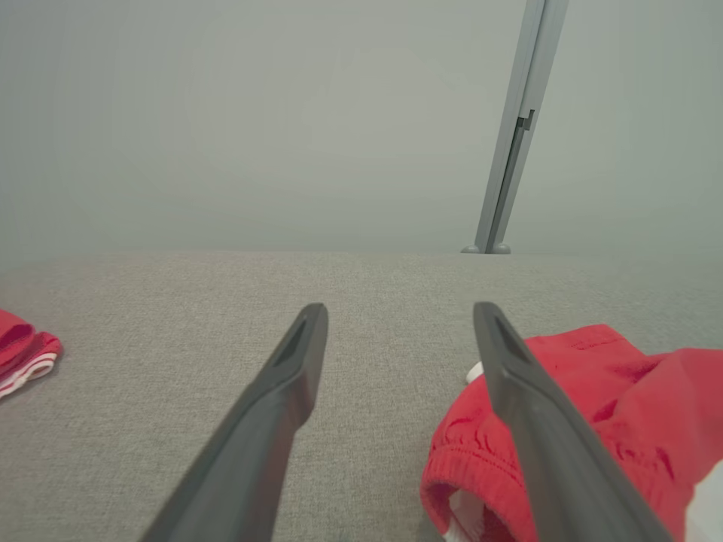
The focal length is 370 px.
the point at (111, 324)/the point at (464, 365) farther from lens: the point at (111, 324)
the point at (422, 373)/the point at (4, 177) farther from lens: the point at (4, 177)
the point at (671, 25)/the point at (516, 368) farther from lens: the point at (671, 25)
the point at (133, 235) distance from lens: 0.711 m
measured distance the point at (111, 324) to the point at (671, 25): 0.884 m
